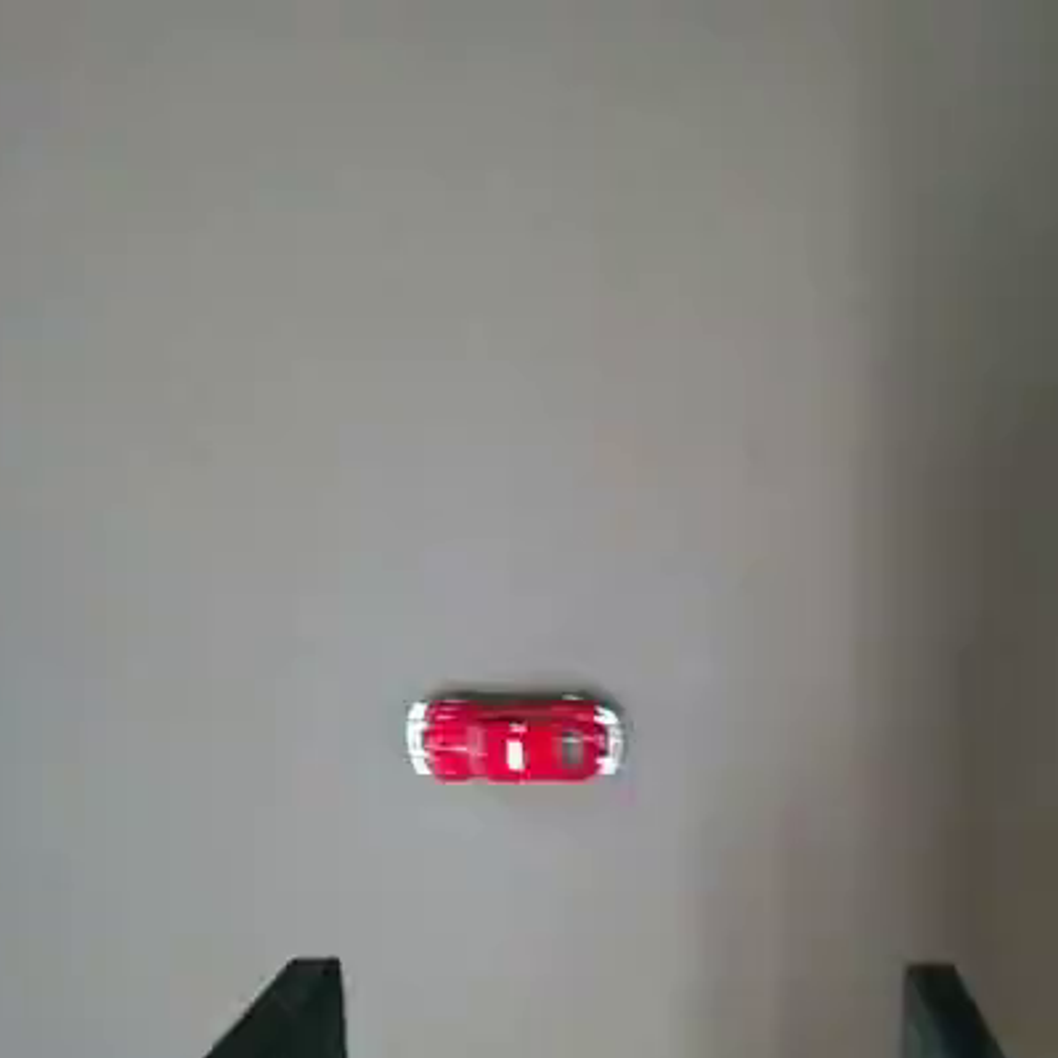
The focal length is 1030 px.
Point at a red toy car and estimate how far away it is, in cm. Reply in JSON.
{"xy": [494, 741], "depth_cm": 56.7}
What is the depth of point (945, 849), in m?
0.598
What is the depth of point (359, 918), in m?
0.621
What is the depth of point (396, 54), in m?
0.534
